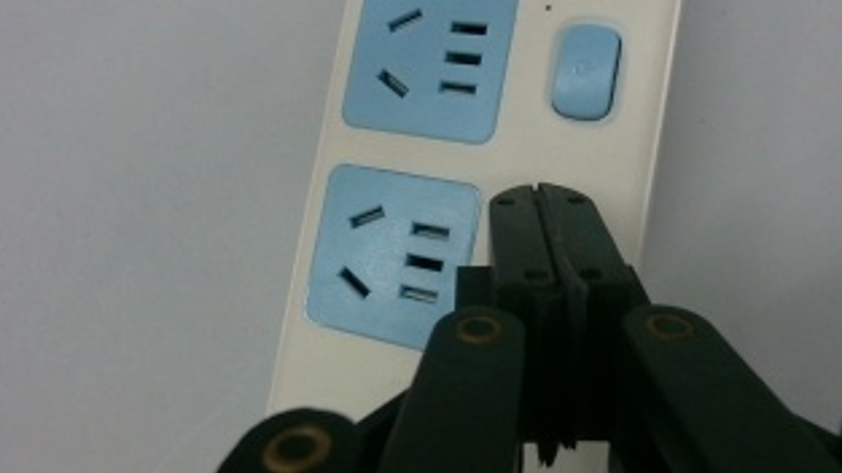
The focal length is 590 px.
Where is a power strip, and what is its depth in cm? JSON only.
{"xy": [512, 17], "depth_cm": 11.7}
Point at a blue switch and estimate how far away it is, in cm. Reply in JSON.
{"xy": [590, 41], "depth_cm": 11.1}
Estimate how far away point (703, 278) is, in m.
0.13
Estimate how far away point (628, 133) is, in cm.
10.9
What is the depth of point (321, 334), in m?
0.12
